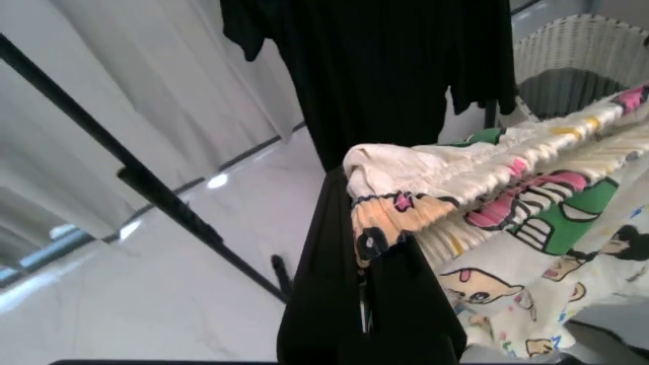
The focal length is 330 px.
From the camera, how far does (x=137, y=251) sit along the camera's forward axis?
1.433 m

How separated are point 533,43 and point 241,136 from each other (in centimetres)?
116.5

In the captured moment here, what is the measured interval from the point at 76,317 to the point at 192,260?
51.8cm

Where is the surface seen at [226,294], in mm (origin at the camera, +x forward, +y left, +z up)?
(1185, 346, -397)

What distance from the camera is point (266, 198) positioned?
1.411 m

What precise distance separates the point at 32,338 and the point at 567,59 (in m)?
2.151

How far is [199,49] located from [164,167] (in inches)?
21.94

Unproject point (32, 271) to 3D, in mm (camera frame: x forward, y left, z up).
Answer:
(1506, 1341, -400)

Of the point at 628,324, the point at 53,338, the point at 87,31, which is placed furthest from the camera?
the point at 53,338

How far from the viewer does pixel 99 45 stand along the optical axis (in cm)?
106.9

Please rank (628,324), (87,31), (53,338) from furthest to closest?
1. (53,338)
2. (87,31)
3. (628,324)

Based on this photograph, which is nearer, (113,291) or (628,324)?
(628,324)

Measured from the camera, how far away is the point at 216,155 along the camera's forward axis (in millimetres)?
1534

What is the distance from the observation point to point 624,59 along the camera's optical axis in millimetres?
813

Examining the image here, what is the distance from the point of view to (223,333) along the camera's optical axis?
110.1 cm

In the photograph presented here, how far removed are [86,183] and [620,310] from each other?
185.4 centimetres

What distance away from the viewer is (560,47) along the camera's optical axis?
3.066ft

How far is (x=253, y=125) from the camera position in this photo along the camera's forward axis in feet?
4.980

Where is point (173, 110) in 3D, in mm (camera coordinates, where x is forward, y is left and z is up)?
(1334, 606, 306)

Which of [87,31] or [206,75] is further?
[206,75]

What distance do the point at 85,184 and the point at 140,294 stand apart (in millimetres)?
522

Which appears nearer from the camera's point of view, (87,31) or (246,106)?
(87,31)

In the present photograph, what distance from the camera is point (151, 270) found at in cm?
134.8
